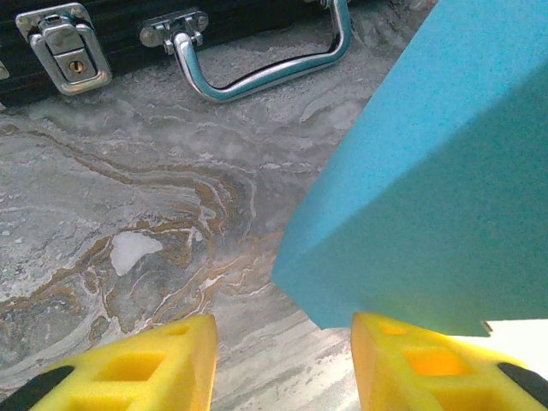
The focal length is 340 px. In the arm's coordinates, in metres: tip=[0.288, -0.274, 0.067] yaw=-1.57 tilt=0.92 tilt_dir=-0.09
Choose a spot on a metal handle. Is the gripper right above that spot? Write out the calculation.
Metal handle: at (258, 72)
Where the gripper would land: (268, 346)
Error right in the picture ≈ -0.009 m
Error up in the picture ≈ 0.138 m
Picture right, in the arm's axes = (cos(yaw), sin(yaw)) = (cos(-1.57), sin(-1.57)) = (0.001, -1.000)
Picture up, in the arm's axes = (-sin(yaw), cos(yaw)) = (1.000, 0.001)
Move = error right * picture right + error up * picture up = -0.009 * (0.001, -1.000) + 0.138 * (1.000, 0.001) = (0.138, 0.009) m
Goal = tip + move = (0.288, -0.274) + (0.138, 0.009) = (0.426, -0.265) m
Length of the move = sqrt(0.138^2 + 0.009^2) = 0.138 m
Lined up (within 0.02 m)? 0.138 >= 0.02, so no
